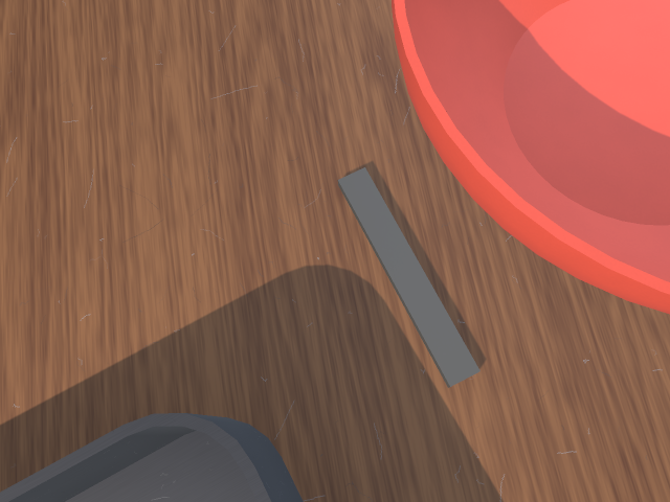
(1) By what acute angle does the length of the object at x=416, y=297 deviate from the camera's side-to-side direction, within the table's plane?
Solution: 64 deg
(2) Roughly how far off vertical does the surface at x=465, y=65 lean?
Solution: 50 deg
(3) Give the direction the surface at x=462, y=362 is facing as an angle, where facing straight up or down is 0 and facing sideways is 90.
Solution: 0 deg
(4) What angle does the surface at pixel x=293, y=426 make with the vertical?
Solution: 90 deg
